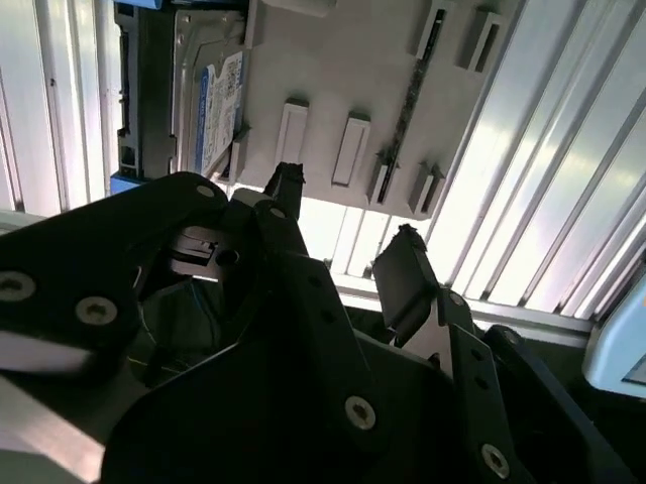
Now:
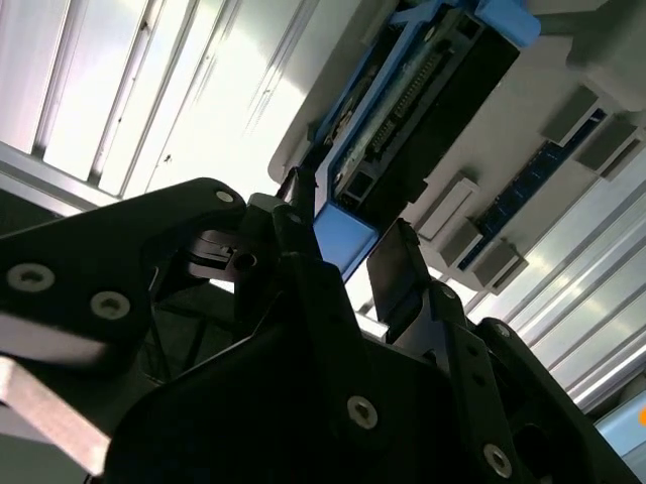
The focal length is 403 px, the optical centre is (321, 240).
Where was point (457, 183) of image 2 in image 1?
[348, 124]
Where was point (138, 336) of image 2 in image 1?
on the gripper
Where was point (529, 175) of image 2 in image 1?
[410, 96]
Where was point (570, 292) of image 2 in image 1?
[522, 196]
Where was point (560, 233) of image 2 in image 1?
[482, 140]
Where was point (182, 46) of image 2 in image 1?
[84, 90]
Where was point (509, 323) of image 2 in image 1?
[473, 243]
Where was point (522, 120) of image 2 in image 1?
[385, 47]
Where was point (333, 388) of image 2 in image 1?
on the gripper
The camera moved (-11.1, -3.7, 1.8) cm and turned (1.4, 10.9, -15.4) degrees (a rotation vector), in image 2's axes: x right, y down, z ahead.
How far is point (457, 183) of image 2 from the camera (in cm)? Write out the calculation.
In image 1: (348, 124)
Lens distortion: small
With the camera's turn undone = (348, 124) rotated by (-1.4, -10.9, 15.4) degrees = (300, 136)
Disparity in x = 300 − 457 = -157 px
Pixels from centre = 300 − 321 = -21 px
Depth = (focal length × move right − pixels from centre × move ahead) ÷ disparity = (403 × (-11.1) − (-21) × 1.8) ÷ (-157) = (-4473.3 − (-37.8)) ÷ (-157) = -4435.5 ÷ (-157) = 28.3 cm
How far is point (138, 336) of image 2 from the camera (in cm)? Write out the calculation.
In image 1: it moves with the camera, so can't triangulate
Depth by eye ≈ 6.1 cm
